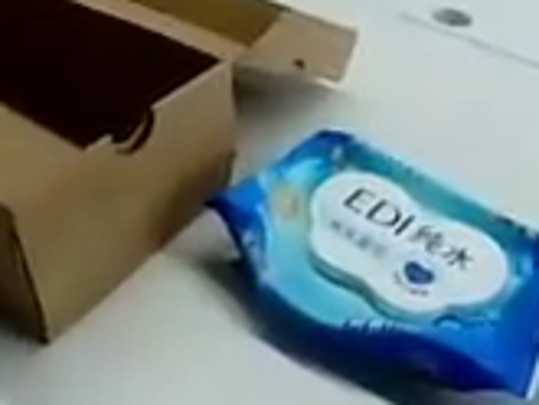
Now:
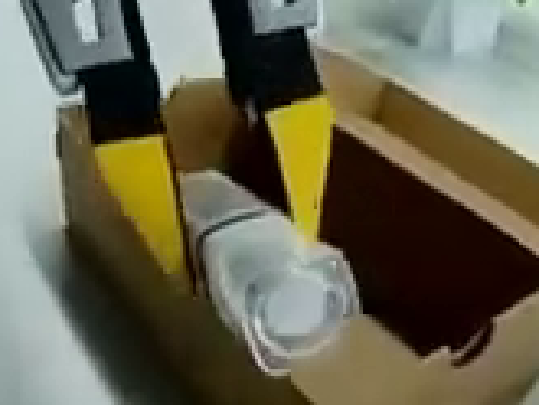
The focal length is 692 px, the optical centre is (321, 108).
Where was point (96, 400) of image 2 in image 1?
out of view
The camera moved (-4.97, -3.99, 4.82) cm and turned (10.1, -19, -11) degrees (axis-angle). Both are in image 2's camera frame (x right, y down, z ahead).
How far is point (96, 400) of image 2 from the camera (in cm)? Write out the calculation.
Same point in image 1: out of view, so can't triangulate
Depth ≈ 32.6 cm
